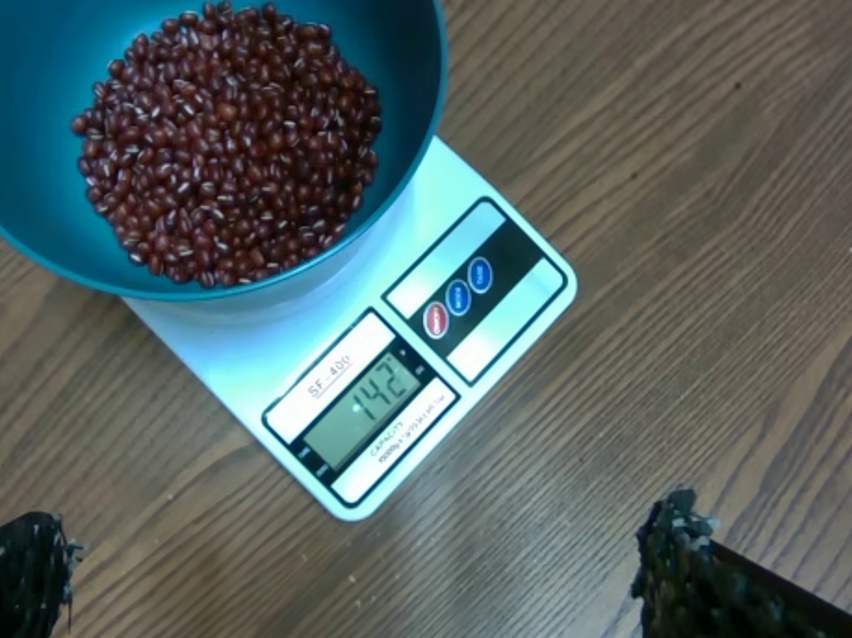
Question: What's the remaining forward stroke to the white scale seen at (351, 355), in cm? Just the number.
Answer: 15.8

Question: What vertical jog, in the gripper's frame, puts the fingertips in line with the bean-filled blue bowl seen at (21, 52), in cm?
Answer: up 6.9

Question: For the next grasp on the bean-filled blue bowl, shift left or shift right?
Answer: left

Question: How much more must the gripper move forward for its fingers to be level with the bean-filled blue bowl, in cm? Just the number.
Answer: 17.8

Question: Sideways move to line up with the white scale, please. Report lengths in cm.
Answer: left 0.4

